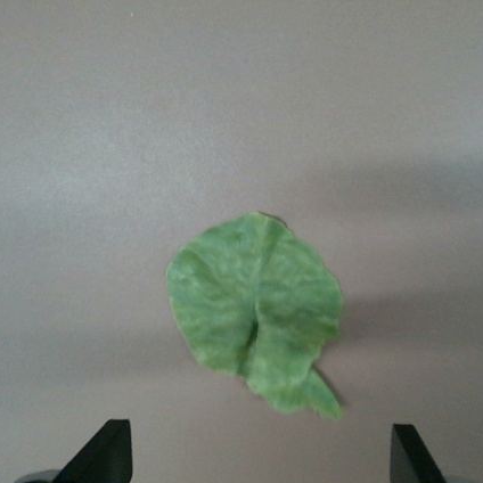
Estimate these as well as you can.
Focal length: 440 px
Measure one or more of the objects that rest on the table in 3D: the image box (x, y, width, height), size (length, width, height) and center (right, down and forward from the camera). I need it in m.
1. green leaf: [166, 213, 177, 206], [0.130, 0.114, 0.020], [0.009, 0.050, 0.282] m

